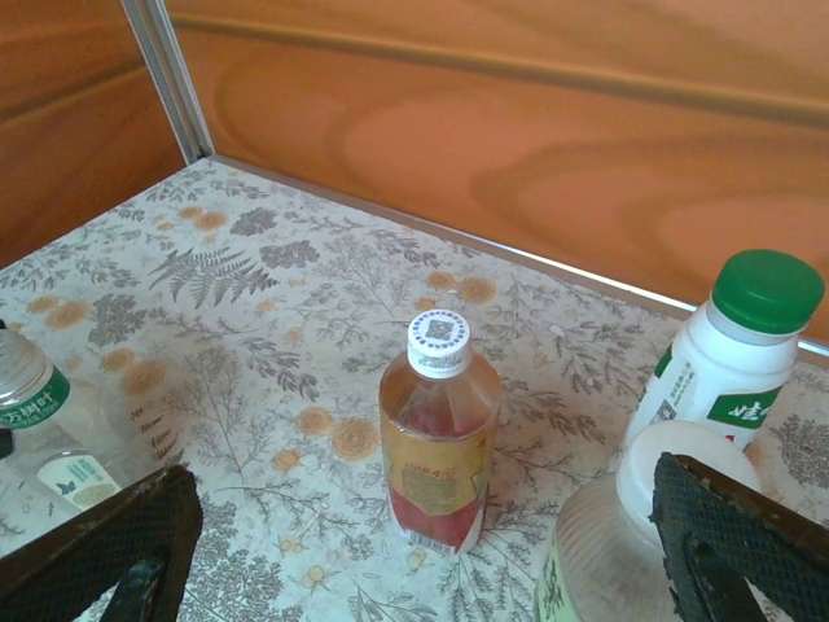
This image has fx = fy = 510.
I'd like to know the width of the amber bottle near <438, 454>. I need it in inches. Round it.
2 in

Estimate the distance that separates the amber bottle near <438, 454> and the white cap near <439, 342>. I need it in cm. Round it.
6 cm

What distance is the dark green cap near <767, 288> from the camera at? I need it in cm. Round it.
22 cm

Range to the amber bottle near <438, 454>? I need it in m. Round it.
0.25 m

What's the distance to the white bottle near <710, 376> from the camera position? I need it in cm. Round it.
24 cm

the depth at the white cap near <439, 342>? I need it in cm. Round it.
23 cm

